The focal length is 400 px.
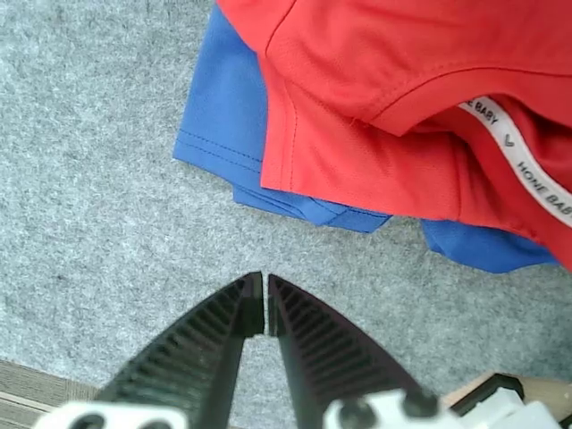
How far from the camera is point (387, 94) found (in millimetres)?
163

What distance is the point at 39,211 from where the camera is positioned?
0.832 ft

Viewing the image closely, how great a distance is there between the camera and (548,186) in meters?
0.138

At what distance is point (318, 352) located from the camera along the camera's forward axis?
0.094m

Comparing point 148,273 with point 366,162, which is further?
point 148,273

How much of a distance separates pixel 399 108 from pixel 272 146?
71mm

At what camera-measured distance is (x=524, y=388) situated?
24.2 centimetres

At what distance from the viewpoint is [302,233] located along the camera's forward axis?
234 millimetres

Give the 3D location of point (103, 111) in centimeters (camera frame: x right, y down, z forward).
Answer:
(-10.3, -5.9, 23.1)

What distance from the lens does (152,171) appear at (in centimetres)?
23.7

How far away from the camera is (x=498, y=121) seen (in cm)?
15.0

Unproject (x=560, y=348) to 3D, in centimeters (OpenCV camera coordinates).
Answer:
(15.8, 7.6, 23.1)

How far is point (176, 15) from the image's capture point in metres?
0.213

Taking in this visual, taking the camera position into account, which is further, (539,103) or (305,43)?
(305,43)

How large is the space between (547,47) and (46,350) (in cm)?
33.0

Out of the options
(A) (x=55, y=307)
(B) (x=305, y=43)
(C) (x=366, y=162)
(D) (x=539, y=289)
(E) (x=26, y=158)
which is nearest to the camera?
(B) (x=305, y=43)

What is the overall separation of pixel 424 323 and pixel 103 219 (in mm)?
204

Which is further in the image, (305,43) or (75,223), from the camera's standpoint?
(75,223)

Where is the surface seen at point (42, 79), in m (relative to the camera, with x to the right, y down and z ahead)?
(-0.138, -0.078, 0.231)

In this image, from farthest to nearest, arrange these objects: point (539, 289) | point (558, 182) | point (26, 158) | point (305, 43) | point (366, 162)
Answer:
point (26, 158), point (539, 289), point (366, 162), point (305, 43), point (558, 182)

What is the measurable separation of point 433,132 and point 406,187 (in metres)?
0.027

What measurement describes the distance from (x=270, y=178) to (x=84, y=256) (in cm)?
13.6

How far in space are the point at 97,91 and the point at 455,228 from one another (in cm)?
20.4
